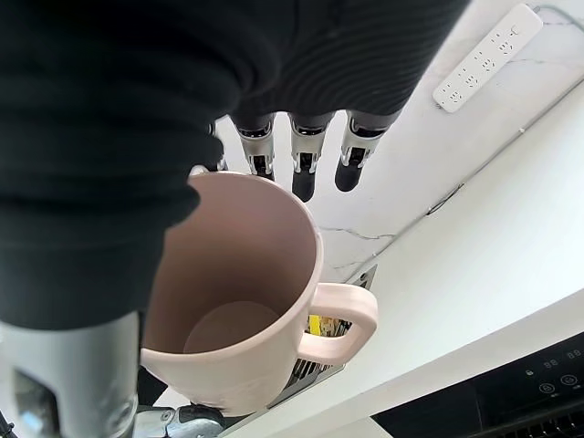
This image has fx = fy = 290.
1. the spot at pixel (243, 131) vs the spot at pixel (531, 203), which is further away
The spot at pixel (531, 203) is further away.
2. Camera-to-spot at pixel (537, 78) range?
Maybe 23.0 in.
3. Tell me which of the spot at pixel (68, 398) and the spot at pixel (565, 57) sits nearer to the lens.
The nearer one is the spot at pixel (68, 398).
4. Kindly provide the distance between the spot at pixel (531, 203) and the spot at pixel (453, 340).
I'd say 9.8 in.
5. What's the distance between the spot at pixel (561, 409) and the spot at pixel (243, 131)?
Around 18.4 in, point to point.
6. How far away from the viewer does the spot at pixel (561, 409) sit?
Maybe 12.7 in.
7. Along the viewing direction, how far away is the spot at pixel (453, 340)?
13.1 in or so.
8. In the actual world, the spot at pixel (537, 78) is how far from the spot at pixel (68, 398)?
Around 33.9 in.
